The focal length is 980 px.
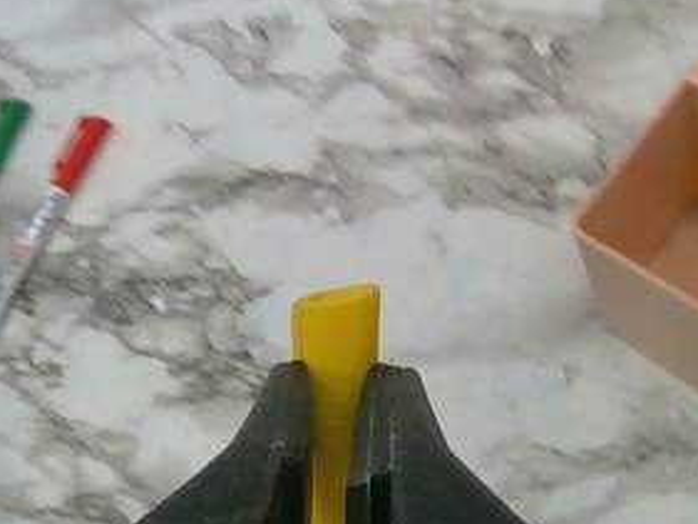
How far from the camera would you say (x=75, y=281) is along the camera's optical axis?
462 millimetres

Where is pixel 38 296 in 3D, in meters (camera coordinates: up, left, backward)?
(-0.016, 0.145, -0.466)

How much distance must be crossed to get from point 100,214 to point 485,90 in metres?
0.191

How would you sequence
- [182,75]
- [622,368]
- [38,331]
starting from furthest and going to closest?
[182,75], [38,331], [622,368]

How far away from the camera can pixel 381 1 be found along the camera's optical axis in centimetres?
47.0

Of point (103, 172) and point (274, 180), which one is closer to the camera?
point (274, 180)

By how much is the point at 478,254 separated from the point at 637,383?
0.083m

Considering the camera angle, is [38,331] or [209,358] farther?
[38,331]

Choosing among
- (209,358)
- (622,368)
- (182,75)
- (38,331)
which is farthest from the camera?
(182,75)

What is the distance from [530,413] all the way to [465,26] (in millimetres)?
185

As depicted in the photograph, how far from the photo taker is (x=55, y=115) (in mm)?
509

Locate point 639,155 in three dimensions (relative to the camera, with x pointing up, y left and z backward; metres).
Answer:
(0.034, -0.091, -0.303)

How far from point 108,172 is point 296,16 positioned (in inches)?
4.72

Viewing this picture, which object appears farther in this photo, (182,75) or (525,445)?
(182,75)

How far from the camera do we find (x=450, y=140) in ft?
1.399

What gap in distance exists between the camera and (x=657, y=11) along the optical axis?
41.9cm

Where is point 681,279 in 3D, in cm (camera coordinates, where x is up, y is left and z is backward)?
(-0.7, -12.6, -36.4)

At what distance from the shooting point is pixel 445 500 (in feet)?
0.298

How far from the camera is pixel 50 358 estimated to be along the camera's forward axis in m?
0.449

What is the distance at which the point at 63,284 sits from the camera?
0.463 m

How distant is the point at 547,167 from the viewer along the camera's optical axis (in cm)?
40.6

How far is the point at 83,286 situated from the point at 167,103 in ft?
0.329

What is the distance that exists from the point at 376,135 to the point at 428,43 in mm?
51
